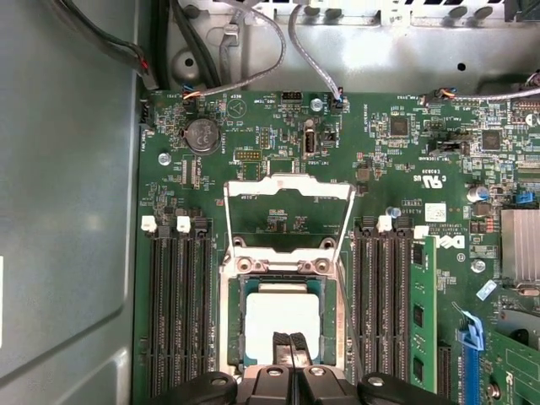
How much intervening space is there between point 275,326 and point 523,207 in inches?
6.64

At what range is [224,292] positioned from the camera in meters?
0.202

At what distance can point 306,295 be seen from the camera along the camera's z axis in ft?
0.639

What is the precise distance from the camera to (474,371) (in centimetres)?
19.2

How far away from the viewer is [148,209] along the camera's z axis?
0.678 feet

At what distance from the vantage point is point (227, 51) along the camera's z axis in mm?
228

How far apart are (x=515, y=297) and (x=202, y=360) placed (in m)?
0.195

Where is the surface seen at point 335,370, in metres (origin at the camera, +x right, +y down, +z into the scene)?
(0.022, 0.056, 0.113)

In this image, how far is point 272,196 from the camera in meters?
0.206

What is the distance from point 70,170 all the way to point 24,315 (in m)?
0.060

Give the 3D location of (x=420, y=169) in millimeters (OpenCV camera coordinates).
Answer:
(94, -23, 207)

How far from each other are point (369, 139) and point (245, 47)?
10.6 cm

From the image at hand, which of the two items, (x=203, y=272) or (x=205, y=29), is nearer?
(x=203, y=272)

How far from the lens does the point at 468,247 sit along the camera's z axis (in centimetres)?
20.5

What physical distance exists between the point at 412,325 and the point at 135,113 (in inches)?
8.25

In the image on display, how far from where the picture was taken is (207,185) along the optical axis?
0.207 metres

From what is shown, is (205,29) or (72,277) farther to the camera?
(205,29)

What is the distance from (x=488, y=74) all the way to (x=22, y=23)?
25.9 centimetres

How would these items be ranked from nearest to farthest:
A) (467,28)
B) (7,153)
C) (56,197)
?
1. (7,153)
2. (56,197)
3. (467,28)

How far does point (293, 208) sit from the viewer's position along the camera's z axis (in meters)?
0.206

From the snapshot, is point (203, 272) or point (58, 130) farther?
point (203, 272)

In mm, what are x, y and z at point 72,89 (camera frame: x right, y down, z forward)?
(-86, -51, 143)

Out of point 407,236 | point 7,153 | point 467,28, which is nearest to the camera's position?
point 7,153
